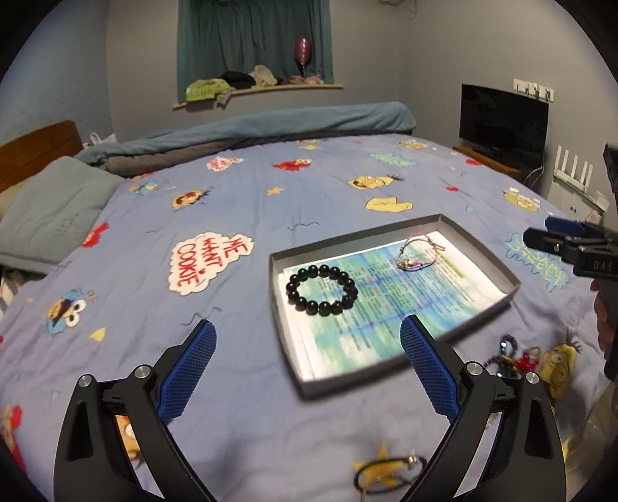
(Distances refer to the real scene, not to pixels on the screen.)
<question>Pixel (118, 148) to pixel (195, 119), how far? Reply in plain English.</question>
<answer>In the real scene, pixel (118, 148) and pixel (195, 119) are separated by 116.7 cm, point to point.</answer>
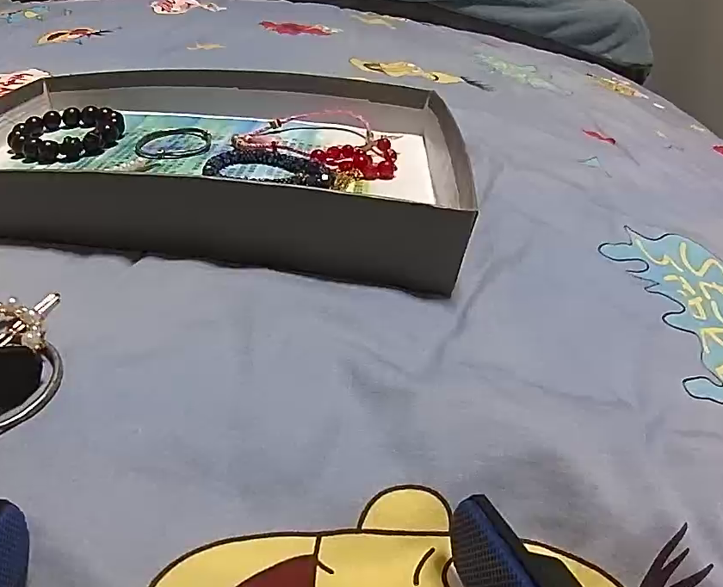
<question>Pixel (200, 441) to pixel (40, 213), how far? Reply in plain English.</question>
<answer>In the real scene, pixel (200, 441) and pixel (40, 213) are separated by 13.3 cm, point to point.</answer>
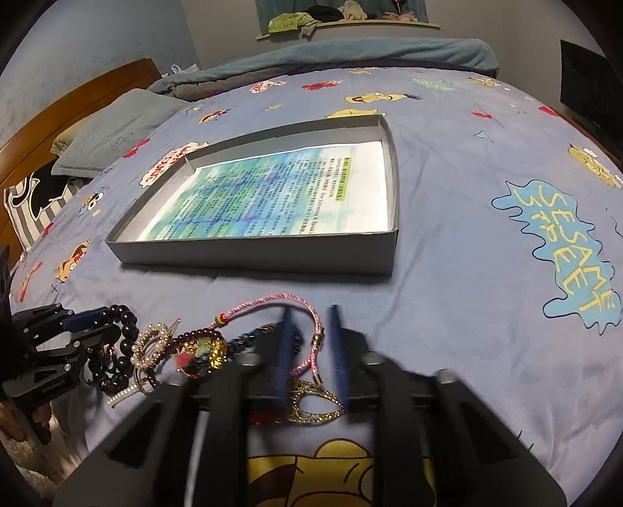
<question>Pixel (144, 231) to pixel (172, 206), how far? Reply in plain English.</question>
<answer>In the real scene, pixel (144, 231) and pixel (172, 206) are separated by 5.0 cm, point to point.</answer>
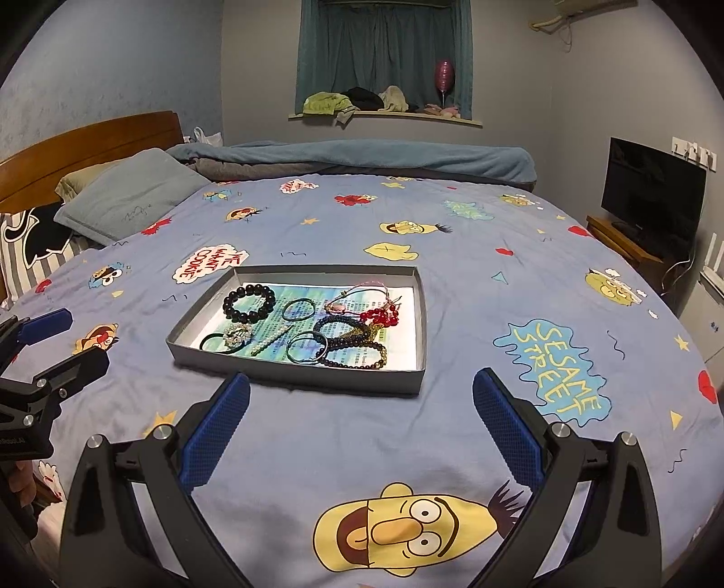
<question>Pixel (564, 193) to pixel (461, 161), how far? Reply in plain English.</question>
<answer>In the real scene, pixel (564, 193) and pixel (461, 161) are separated by 129.4 cm, point to point.</answer>
